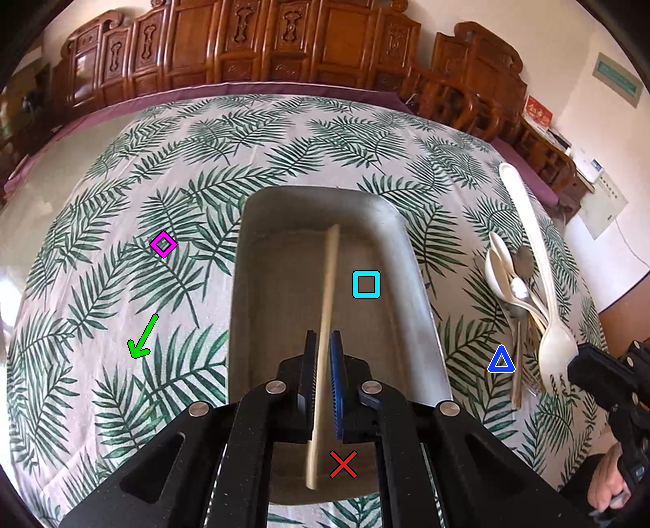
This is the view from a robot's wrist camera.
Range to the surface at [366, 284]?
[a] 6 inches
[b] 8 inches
b
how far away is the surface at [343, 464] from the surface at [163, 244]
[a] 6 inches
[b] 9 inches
b
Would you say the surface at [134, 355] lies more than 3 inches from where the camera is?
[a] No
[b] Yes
b
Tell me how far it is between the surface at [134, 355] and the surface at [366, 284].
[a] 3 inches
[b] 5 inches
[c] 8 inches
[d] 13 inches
c
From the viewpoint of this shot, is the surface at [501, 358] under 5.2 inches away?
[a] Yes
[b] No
b
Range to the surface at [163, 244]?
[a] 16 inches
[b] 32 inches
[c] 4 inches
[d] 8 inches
d
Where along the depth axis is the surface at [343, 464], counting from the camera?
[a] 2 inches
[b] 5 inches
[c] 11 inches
b
